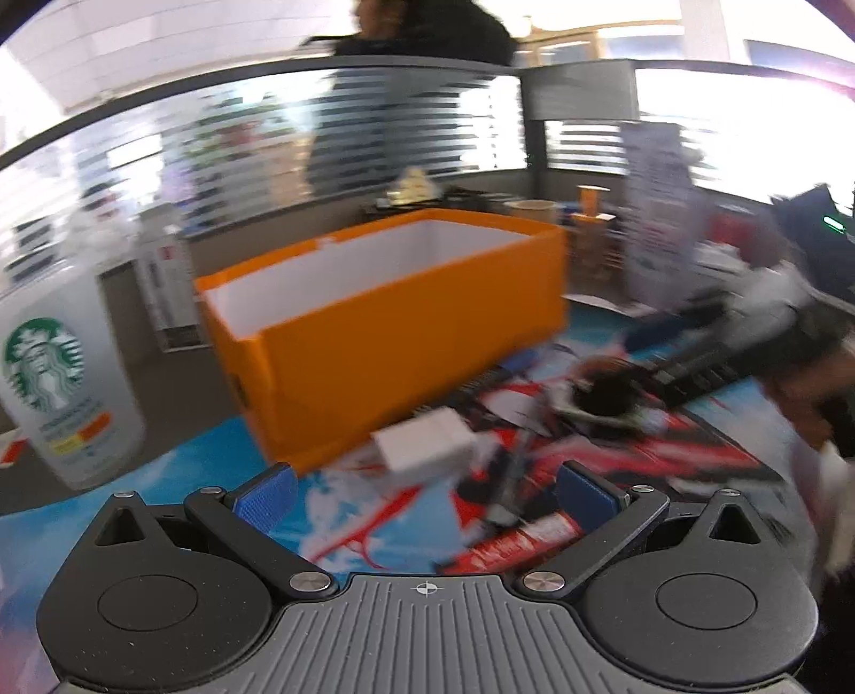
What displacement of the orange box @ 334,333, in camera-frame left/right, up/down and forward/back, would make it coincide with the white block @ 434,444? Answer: 5.6 cm to the right, 6.4 cm down and 1.3 cm forward
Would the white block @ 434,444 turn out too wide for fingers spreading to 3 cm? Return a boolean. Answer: true
